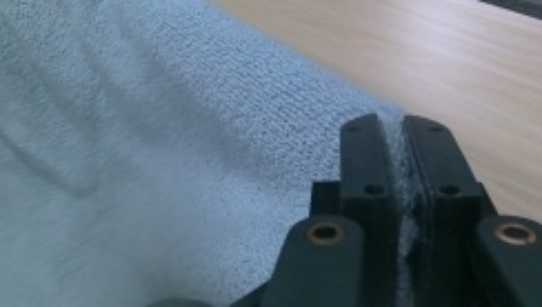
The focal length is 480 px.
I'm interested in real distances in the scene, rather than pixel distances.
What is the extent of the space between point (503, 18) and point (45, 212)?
1.233ft

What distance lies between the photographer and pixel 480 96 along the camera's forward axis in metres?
0.341

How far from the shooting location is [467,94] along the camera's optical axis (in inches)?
13.63

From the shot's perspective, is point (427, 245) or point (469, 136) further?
point (469, 136)

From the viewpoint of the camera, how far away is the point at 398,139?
11.0 cm

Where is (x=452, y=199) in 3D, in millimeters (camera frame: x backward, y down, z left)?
(-75, 7, -29)

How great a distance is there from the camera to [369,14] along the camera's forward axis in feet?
1.472

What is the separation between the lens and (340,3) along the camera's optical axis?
18.70 inches

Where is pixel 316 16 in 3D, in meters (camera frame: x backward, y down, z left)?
(-0.469, -0.135, -0.046)

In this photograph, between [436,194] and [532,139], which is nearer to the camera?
[436,194]

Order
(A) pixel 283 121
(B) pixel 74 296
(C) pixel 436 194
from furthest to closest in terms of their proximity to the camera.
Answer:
(B) pixel 74 296 > (A) pixel 283 121 > (C) pixel 436 194

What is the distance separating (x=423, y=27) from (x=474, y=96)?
0.102m

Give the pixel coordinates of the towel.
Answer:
(123, 152)

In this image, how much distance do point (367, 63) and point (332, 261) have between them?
0.357m

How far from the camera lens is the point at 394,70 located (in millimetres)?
387

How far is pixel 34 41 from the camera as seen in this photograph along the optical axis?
0.868ft

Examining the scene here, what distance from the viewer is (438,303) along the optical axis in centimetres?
7.7

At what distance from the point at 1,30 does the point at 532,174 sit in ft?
1.037
